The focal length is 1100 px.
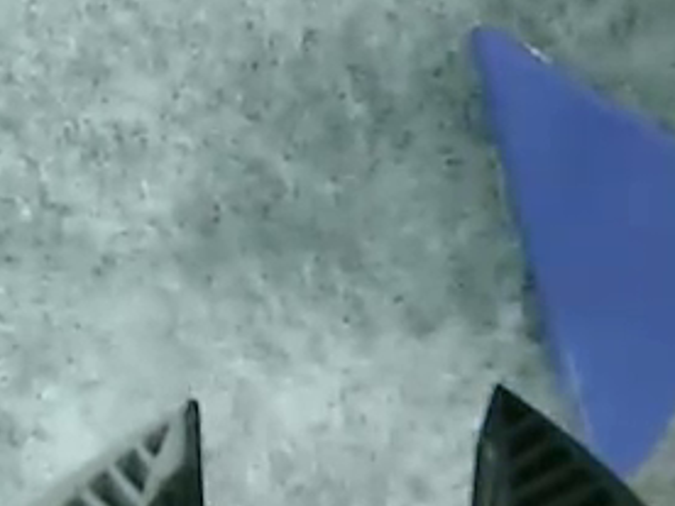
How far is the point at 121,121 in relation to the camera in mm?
137

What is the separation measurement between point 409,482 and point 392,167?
1.70 inches

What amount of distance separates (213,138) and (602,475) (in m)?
0.062

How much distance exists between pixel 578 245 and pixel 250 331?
0.141 feet

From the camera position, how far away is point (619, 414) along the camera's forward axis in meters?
0.141

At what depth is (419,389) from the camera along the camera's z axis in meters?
0.146

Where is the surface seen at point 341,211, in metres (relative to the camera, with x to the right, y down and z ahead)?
(0.000, -0.005, 0.141)

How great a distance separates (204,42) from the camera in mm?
136

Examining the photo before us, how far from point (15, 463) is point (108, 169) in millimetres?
42

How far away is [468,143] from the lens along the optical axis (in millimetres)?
140

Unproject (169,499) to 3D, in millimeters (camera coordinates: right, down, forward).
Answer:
(-17, 25, 110)

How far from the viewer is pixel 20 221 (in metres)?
0.138

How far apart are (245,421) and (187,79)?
45 millimetres

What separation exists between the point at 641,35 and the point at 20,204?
8.0 centimetres

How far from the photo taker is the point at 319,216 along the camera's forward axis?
0.141 m

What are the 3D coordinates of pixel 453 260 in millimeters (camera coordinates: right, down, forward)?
(15, 1, 143)

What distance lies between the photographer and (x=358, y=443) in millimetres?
148

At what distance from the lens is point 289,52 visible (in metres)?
0.137
